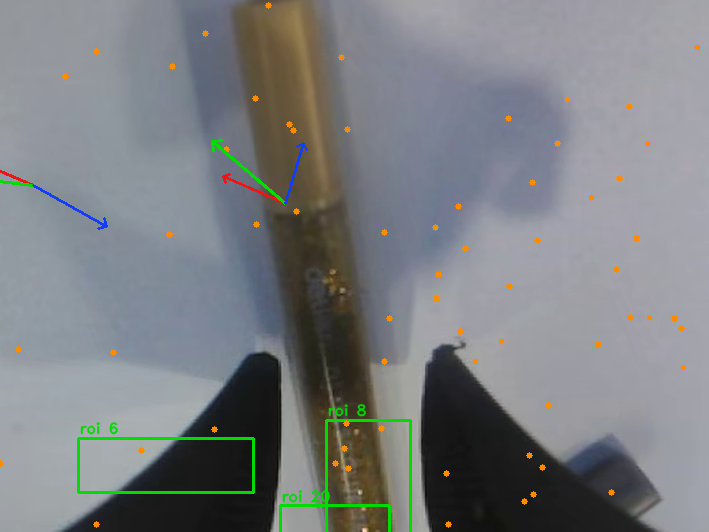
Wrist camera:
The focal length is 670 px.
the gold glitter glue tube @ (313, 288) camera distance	11.3 centimeters
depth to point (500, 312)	13.5 centimeters
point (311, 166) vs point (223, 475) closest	point (223, 475)
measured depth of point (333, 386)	12.3 centimeters
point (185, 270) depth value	12.0 centimeters
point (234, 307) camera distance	12.5 centimeters
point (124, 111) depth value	10.6 centimeters
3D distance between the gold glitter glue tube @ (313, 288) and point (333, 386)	2.1 centimeters
